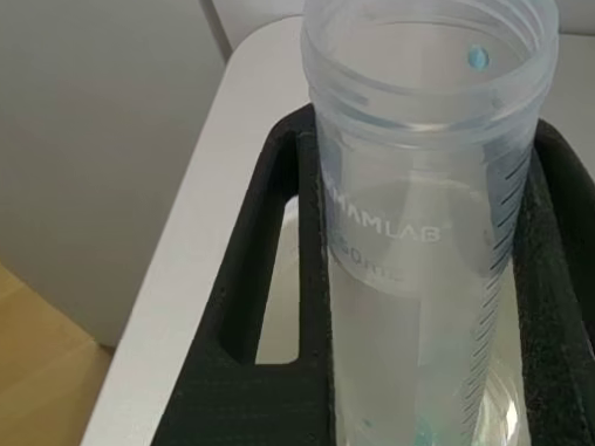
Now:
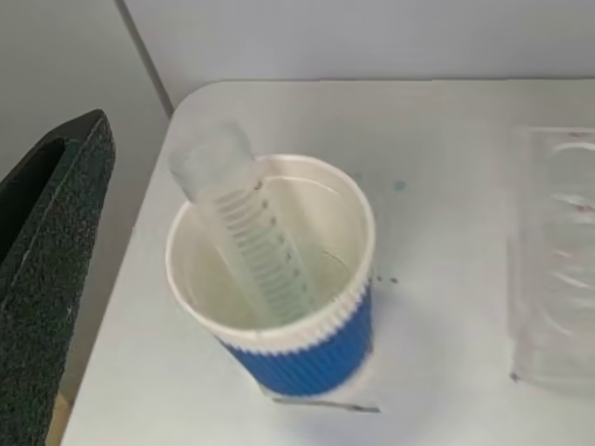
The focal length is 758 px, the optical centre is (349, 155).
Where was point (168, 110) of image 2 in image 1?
[224, 52]
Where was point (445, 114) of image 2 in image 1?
out of view
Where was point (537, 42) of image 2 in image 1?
out of view
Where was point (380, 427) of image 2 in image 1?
out of view
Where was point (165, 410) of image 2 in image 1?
out of view
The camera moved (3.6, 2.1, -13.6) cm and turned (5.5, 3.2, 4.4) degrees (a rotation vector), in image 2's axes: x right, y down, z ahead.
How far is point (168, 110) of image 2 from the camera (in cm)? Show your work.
Same point in image 1: (224, 52)
Lens distortion: small
Corrected for the turn = (224, 52) rotated by (-5.5, -3.2, -4.4) degrees = (176, 136)
Disparity in y = 136 − 110 = 26 px
Pixels from centre = 136 − 155 = -19 px
Depth = (focal length × move down − pixels from centre × move ahead) ÷ disparity = (758 × 2.1 − (-19) × (-13.6)) ÷ 26 = (1591.8 − 258.4) ÷ 26 = 1333.4 ÷ 26 = 51.3 cm
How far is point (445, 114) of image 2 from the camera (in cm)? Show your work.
Same point in image 1: out of view, so can't triangulate
Estimated depth ≈ 43.6 cm
